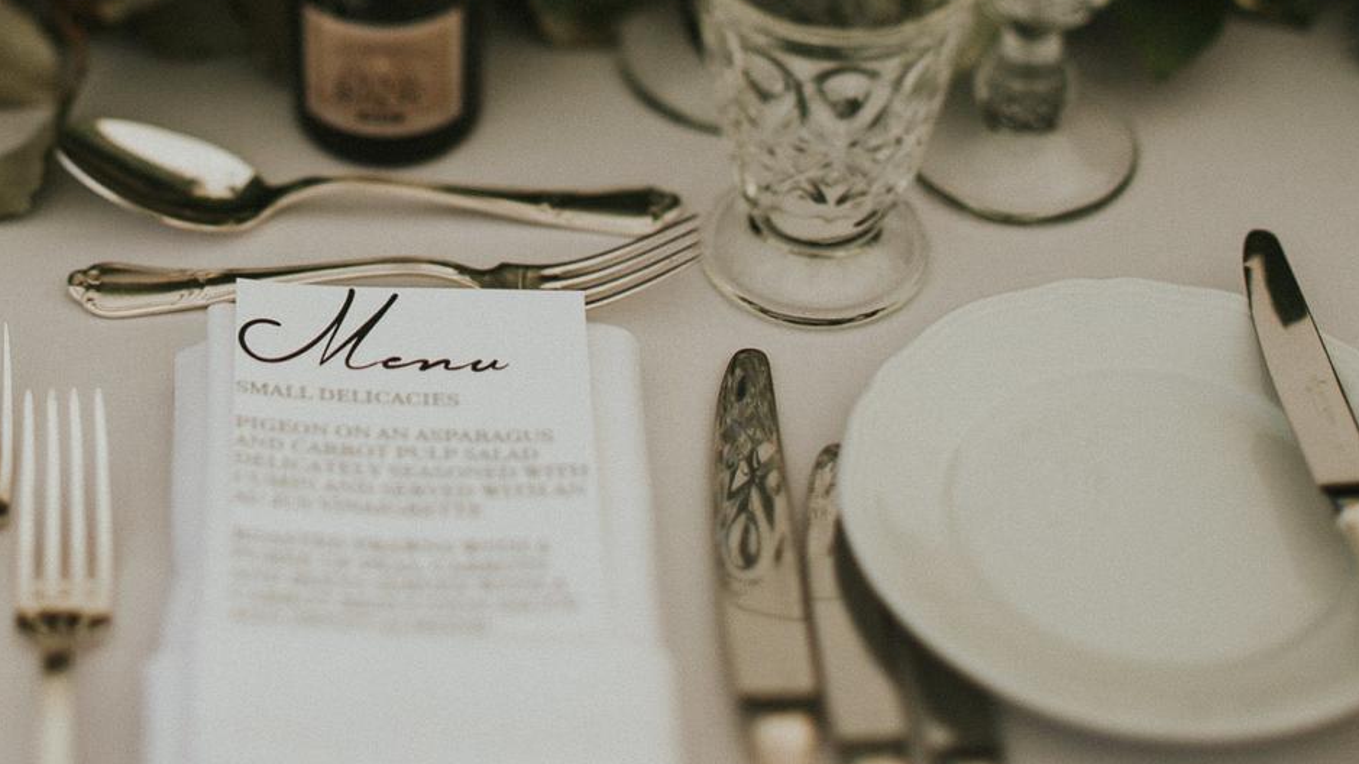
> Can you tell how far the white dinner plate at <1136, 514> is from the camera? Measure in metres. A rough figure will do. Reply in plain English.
Looks like 0.73 m.
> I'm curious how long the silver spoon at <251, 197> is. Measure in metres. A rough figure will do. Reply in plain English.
That's around 0.18 m.
